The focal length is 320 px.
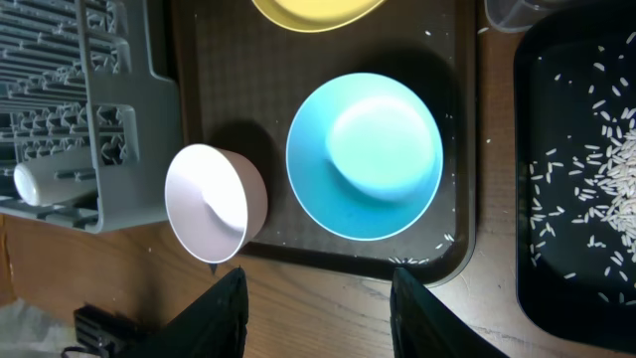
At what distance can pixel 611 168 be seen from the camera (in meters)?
0.196

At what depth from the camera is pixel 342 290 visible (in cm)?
30.8

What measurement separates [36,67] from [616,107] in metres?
0.715

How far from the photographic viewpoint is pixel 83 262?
1.885ft

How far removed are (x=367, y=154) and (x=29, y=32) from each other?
51.2 centimetres

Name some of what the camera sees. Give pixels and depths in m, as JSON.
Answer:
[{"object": "light blue bowl", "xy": [365, 154], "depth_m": 0.270}, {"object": "pale cup", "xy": [50, 182], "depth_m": 0.401}]

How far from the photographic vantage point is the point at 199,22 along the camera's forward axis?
35.4 cm

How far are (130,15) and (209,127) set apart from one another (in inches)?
5.59

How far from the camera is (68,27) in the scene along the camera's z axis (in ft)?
1.339

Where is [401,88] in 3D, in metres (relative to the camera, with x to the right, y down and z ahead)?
(0.060, -0.062, 0.223)

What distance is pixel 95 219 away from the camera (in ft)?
1.205

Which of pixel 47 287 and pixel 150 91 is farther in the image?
pixel 47 287

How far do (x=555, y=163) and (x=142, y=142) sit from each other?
37.9 cm

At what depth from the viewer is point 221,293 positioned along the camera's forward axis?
81mm

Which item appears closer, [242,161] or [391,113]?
[391,113]

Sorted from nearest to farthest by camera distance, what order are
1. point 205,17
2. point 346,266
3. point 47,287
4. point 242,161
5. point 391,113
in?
point 391,113, point 346,266, point 242,161, point 205,17, point 47,287

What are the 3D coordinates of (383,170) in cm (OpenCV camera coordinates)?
(5.6, -0.6, 26.5)

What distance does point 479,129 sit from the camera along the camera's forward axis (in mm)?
229
